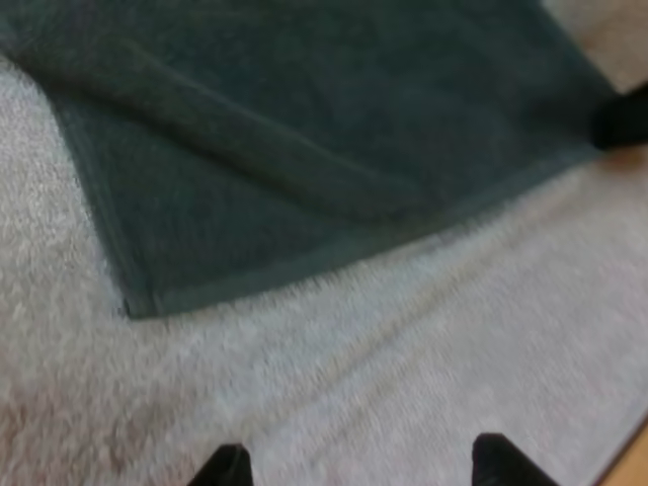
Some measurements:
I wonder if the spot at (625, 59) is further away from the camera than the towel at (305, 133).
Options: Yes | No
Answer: Yes
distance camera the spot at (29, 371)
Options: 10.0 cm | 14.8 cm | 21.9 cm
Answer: 21.9 cm
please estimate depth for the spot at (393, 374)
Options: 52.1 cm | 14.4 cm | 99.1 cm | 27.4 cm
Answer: 27.4 cm
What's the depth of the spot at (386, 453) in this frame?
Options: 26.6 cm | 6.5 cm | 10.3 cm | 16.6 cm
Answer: 26.6 cm
